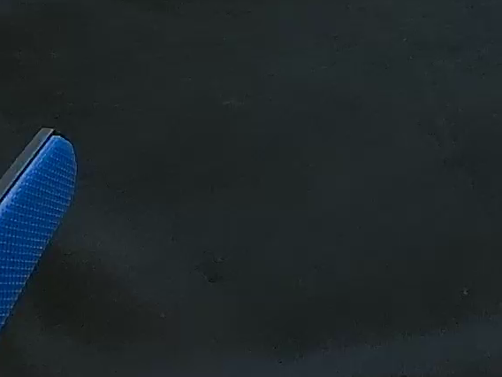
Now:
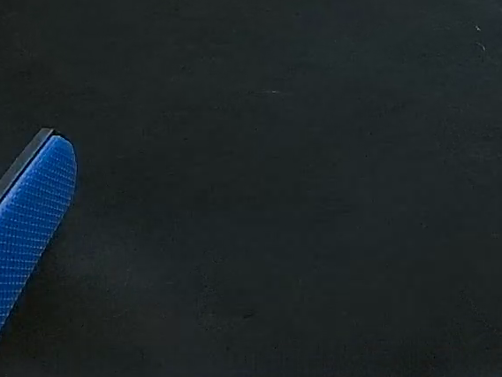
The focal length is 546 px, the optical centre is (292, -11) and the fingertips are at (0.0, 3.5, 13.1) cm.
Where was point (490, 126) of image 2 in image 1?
[422, 123]
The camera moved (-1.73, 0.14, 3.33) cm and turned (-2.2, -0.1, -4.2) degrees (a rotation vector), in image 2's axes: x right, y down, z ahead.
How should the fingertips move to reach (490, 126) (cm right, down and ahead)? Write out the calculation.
In image 1: (422, 123)
Lens distortion: too large to triangulate
Depth by eye ≈ 14.0 cm
Right of the camera ≈ 5.4 cm
Down from the camera ≈ 3.8 cm
Offset = (right, down, depth) − fingertips = (5.4, 3.8, 14.0) − (0.0, 3.5, 13.1) = (5.4, 0.3, 0.9) cm
Would the fingertips close on that exact spot? no
